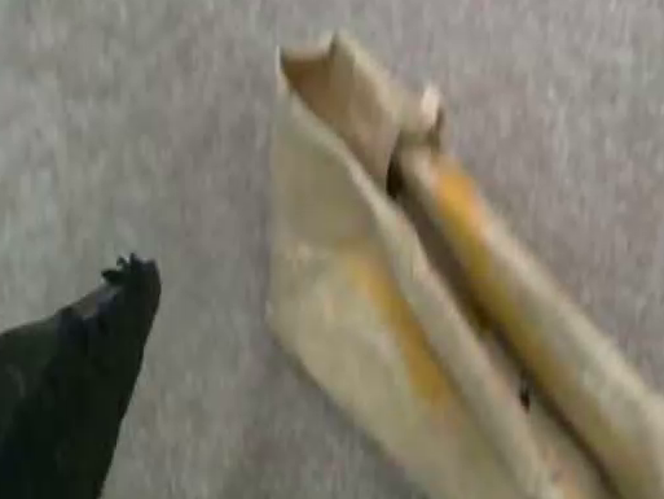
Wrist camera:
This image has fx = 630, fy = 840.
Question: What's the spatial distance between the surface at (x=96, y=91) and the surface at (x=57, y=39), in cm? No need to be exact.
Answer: About 2 cm, straight-line.

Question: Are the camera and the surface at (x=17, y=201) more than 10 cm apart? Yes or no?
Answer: yes

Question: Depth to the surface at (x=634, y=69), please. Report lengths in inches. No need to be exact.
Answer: About 9 in from the camera.

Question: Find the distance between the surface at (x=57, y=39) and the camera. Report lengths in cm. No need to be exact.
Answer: It's roughly 24 cm from the lens.

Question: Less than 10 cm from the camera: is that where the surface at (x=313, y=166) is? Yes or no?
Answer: no

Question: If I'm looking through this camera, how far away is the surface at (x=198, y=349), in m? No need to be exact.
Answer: The depth is 0.20 m.

